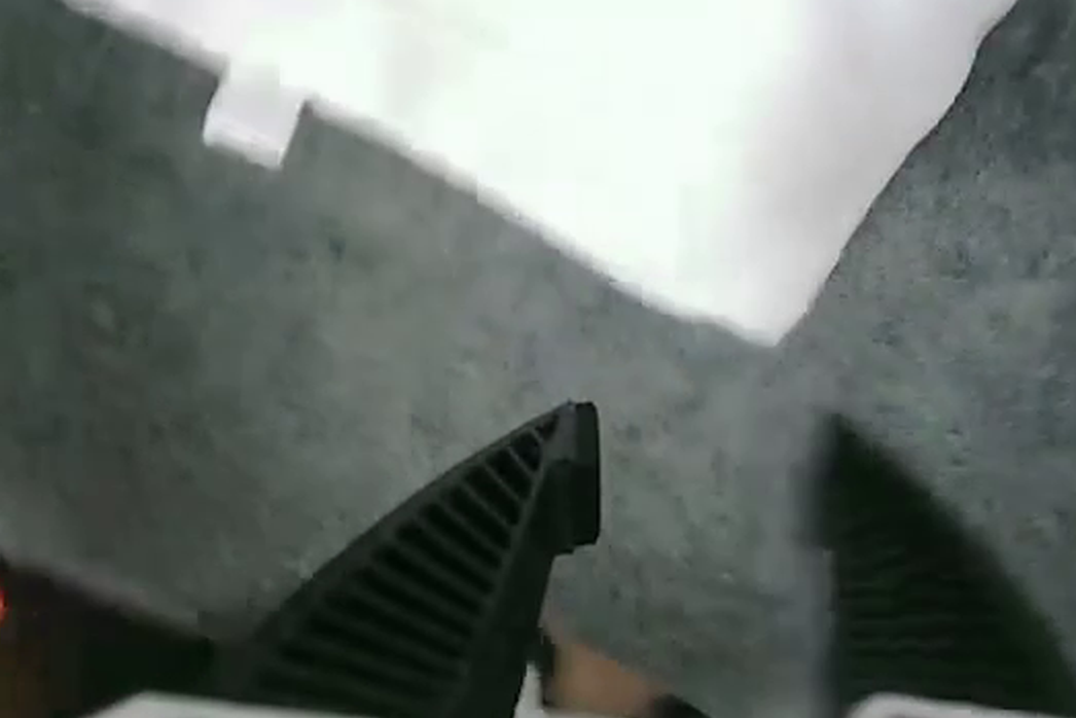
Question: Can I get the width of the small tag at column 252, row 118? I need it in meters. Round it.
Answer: 0.02

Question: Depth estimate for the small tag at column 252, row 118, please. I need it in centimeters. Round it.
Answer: 20

